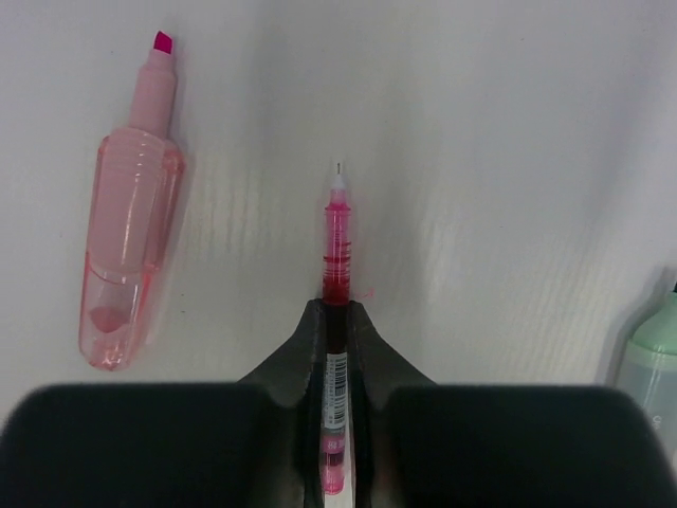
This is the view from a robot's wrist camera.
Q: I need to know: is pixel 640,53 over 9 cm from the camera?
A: yep
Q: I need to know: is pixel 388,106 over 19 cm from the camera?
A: nope
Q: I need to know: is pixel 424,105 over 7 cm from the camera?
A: yep
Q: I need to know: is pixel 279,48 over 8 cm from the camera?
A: yep
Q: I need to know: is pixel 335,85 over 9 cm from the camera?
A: yep
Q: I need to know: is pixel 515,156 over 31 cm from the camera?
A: nope
